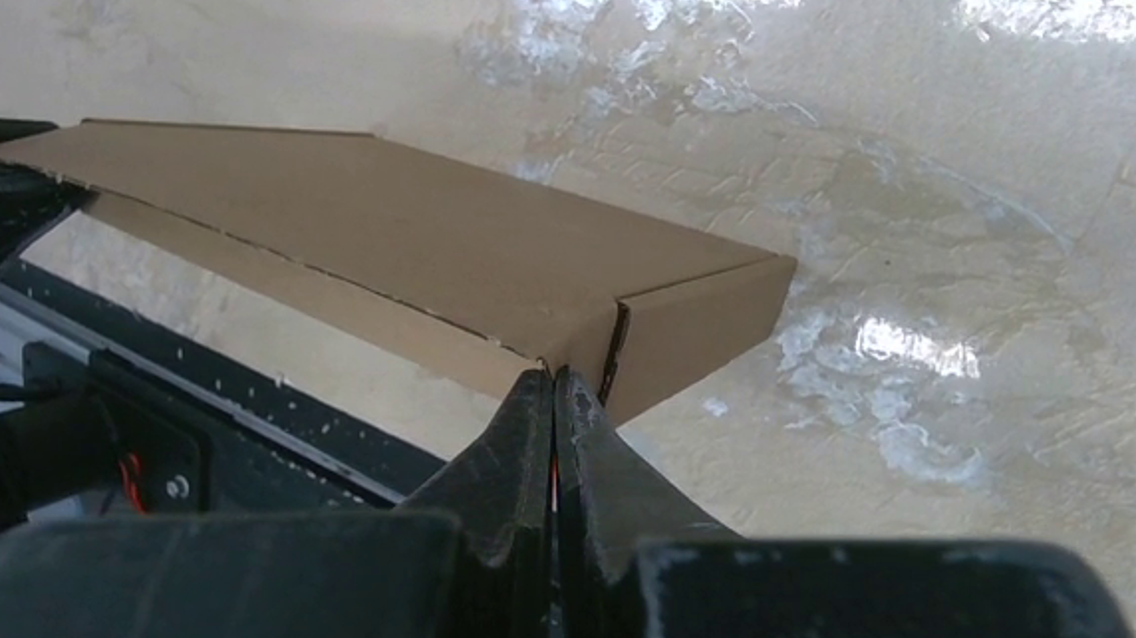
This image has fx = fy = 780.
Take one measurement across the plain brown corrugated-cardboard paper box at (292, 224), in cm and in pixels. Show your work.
True size ≈ 22.6 cm
Endpoints: (12, 143), (737, 354)
Size in pixels = √((737 - 12)² + (354 - 143)²) = 755 px
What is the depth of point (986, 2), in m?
0.226
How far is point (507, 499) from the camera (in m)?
0.084
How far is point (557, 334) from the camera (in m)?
0.152
